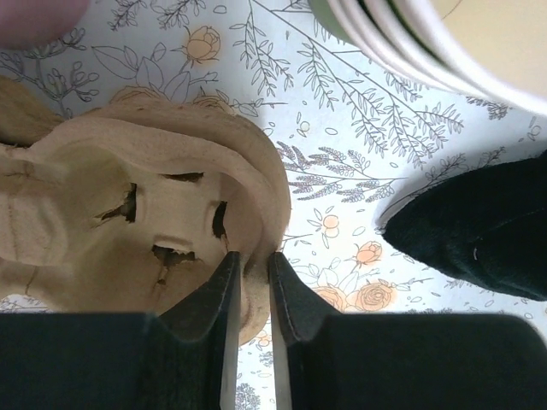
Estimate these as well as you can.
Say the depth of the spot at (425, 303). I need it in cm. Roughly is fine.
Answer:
Approx. 28 cm.
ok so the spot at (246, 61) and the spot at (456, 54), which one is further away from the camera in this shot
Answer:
The spot at (246, 61).
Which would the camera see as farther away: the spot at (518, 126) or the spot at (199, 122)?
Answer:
The spot at (518, 126).
